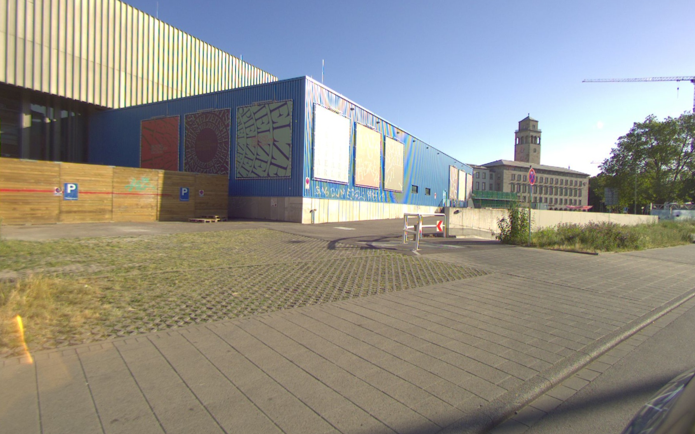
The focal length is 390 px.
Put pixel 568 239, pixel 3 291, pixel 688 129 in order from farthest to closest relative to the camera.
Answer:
pixel 688 129, pixel 568 239, pixel 3 291

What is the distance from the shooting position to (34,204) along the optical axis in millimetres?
15481

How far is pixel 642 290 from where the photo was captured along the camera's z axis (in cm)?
720

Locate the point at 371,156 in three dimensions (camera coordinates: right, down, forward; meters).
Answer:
(1.82, -4.48, 29.48)

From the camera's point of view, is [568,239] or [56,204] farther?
[56,204]

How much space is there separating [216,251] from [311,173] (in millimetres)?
13525

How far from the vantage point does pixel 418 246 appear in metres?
12.8

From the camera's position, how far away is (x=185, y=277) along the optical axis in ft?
20.9

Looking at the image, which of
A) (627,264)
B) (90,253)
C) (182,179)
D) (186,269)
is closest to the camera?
(186,269)

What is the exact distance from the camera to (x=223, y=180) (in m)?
21.9

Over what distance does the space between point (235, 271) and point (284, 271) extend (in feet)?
2.98

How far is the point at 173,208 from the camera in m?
19.8

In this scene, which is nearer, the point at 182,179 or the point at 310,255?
the point at 310,255

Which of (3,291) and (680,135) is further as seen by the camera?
(680,135)

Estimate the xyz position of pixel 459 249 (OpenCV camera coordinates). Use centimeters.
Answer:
(350, 98, 1204)

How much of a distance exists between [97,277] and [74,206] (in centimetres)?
1318

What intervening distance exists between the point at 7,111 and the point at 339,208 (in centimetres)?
3191

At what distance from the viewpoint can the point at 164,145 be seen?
27596 mm

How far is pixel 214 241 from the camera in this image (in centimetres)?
1153

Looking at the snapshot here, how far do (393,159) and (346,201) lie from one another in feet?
29.4

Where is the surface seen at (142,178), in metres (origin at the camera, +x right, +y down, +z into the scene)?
(-9.88, -1.78, 18.58)

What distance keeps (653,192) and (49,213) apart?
95487 mm

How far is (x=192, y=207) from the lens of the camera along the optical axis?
67.5 feet
